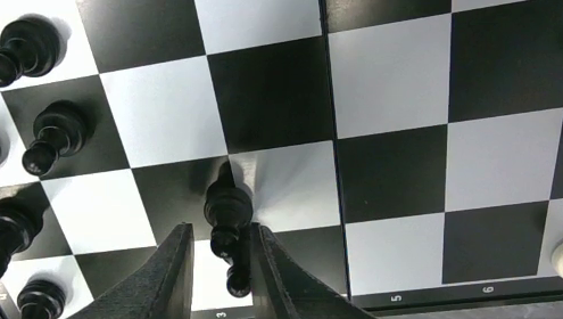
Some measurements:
What distance separates point 34,168 from the camera? Report lengths in metres. No need to be exact. Leave out the unit.
0.12
Estimate, in the real 3D scene, the distance from point 2,140 to point 317,26. Report lengths in metres. No need to be exact. Leave out the unit.
0.10
Need depth of point 439,262 from the camera. Report lengths in metres. No need to be exact. Leave out the unit.
0.17
depth from camera for point 34,181
Report lengths in metres. No need to be exact. Leave out the unit.
0.15
